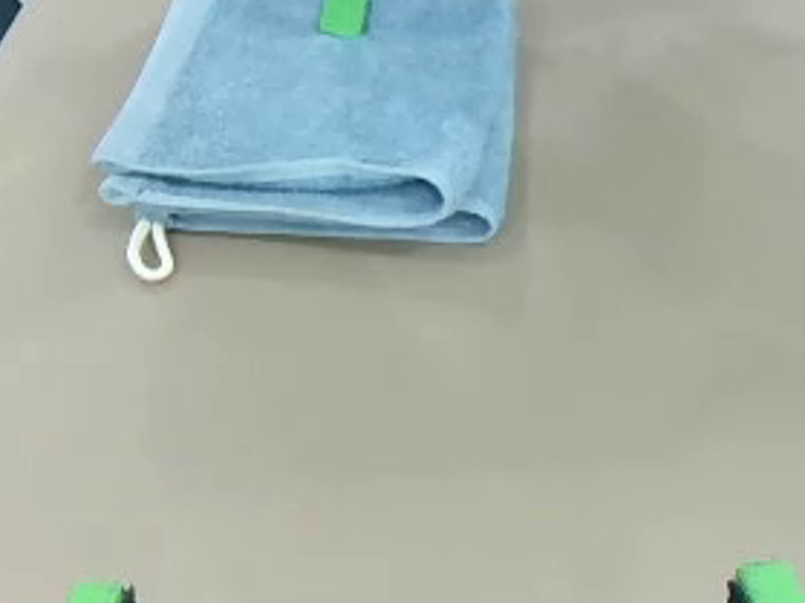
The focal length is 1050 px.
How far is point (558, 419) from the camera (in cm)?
41.8
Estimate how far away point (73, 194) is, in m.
0.484
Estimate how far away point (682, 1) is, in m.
0.588
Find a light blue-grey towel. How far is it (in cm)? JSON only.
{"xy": [266, 122], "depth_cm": 50.3}
